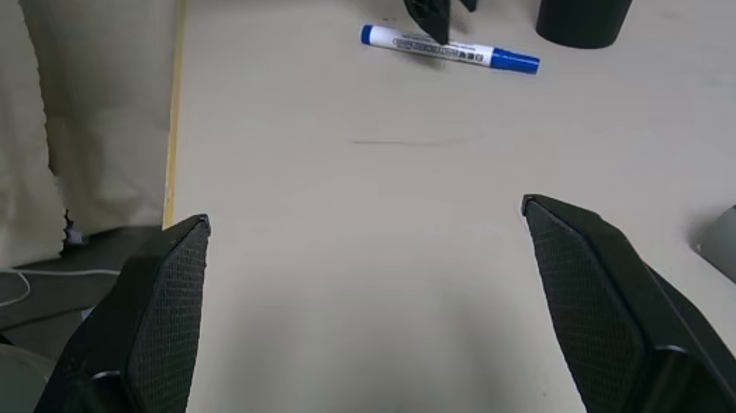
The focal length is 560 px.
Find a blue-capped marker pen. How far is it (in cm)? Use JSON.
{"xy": [376, 35], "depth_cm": 37.6}
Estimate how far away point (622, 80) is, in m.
0.358
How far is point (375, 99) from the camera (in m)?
0.327
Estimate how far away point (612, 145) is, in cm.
30.2
